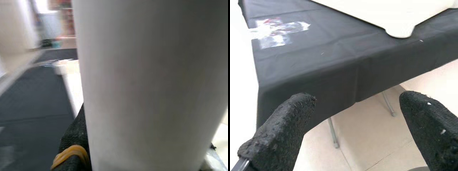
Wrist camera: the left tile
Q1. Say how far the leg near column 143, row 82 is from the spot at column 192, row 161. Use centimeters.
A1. distance from the leg near column 143, row 82 to the spot at column 192, row 161 is roughly 4.4 cm

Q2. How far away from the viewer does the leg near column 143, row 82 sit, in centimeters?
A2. The camera is separated from the leg near column 143, row 82 by 4.6 cm.

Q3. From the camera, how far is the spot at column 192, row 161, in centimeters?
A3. The distance between the lens and the spot at column 192, row 161 is 6.1 cm.

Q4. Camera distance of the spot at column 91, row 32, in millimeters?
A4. Seen from the camera, the spot at column 91, row 32 lies at a depth of 47 mm.

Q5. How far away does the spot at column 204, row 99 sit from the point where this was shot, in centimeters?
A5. From the lens, the spot at column 204, row 99 is about 4.6 cm away.

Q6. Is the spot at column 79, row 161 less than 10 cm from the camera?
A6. Yes

